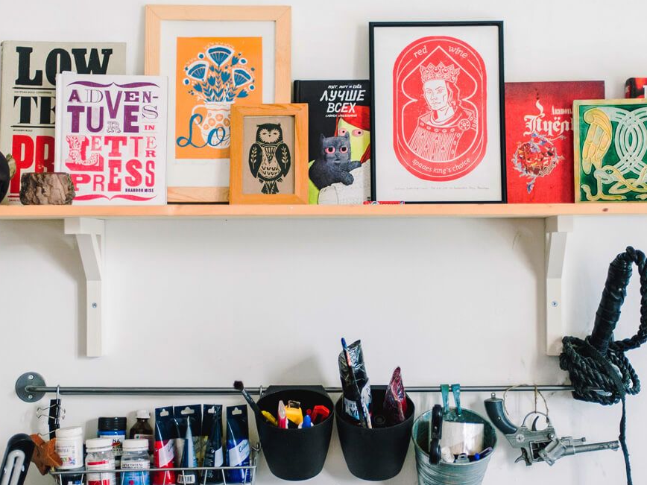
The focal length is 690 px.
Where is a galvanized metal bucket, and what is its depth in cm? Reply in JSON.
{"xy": [449, 475], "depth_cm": 99.9}
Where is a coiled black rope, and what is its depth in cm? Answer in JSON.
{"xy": [607, 354], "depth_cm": 104.9}
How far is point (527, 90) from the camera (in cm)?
107.2
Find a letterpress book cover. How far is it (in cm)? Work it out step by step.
Pixel: (41, 95)
Edge pixels: (7, 196), (74, 42)
Size in pixels = √((74 - 7)² + (196 - 42)²) = 168 px
True size ≈ 25.8 cm
Depth = focal length × true size / size in pixels = 690 × 25.8 / 168 = 106.0 cm
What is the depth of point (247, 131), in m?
1.049
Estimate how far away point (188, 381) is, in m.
1.096
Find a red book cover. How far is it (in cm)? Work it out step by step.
Pixel: (543, 139)
Edge pixels: (531, 203), (553, 81)
Size in pixels = √((553 - 531)² + (203 - 81)²) = 124 px
True size ≈ 19.0 cm
Depth = focal length × true size / size in pixels = 690 × 19.0 / 124 = 105.7 cm
